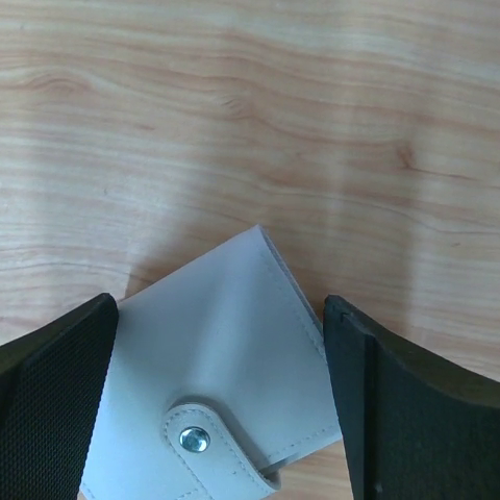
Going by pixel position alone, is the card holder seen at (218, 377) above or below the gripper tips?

Below

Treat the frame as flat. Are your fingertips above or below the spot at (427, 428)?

Above

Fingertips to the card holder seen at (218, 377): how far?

Approximately 2.3 cm

